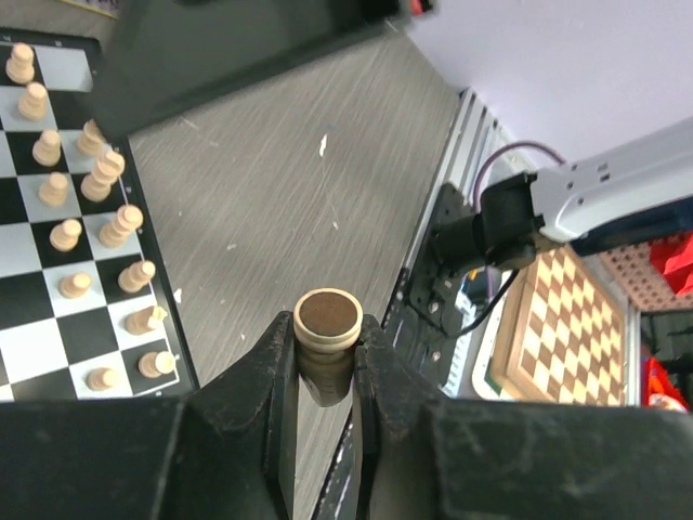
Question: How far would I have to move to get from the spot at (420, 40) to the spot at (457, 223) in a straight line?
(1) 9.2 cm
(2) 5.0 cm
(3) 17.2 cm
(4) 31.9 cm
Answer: 4

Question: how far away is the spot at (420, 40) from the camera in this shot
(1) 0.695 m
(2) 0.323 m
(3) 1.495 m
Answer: 1

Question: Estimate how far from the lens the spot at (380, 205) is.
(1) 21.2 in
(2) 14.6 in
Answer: 1

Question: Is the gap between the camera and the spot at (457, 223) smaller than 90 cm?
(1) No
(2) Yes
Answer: 2

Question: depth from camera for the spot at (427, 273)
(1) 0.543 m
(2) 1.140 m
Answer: 1

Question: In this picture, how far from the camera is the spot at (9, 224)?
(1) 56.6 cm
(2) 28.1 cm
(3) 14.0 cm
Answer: 2

